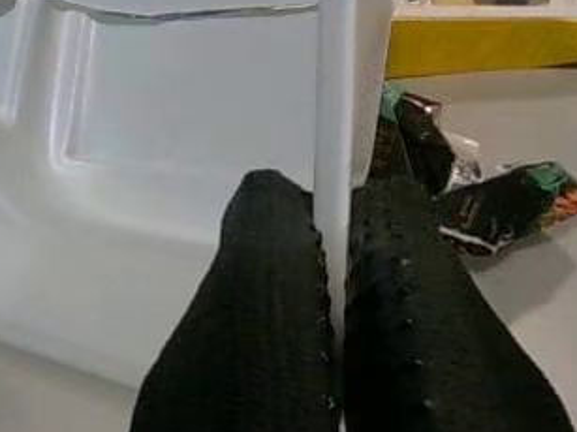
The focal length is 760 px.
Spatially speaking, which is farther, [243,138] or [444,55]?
[444,55]

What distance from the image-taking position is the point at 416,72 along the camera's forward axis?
31.5 centimetres

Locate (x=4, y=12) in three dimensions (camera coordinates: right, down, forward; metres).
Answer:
(-0.059, -0.043, 0.154)

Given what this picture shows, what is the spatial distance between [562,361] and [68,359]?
14.6 cm

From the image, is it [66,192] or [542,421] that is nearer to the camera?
[542,421]

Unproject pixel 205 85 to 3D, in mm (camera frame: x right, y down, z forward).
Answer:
(-16, -26, 149)

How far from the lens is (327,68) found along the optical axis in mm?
84

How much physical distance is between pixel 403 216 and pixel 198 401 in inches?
1.18

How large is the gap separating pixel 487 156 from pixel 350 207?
0.691 ft

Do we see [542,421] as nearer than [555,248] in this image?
Yes

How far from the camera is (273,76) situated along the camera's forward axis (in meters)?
0.143

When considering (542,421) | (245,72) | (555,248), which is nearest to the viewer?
(542,421)

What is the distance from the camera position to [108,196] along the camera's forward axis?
0.510 feet

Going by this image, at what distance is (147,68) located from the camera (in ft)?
0.501

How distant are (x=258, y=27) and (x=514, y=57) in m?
0.208

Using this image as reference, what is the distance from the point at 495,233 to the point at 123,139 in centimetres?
11.8

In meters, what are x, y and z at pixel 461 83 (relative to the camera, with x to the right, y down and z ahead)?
(0.073, -0.056, 0.317)

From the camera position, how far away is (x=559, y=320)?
229 mm

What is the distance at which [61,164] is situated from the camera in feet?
0.521

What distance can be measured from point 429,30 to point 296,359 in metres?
0.253

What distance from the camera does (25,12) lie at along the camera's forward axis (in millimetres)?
154

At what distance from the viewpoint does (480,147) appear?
0.937 ft

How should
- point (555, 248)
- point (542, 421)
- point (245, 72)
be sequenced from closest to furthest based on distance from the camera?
point (542, 421)
point (245, 72)
point (555, 248)
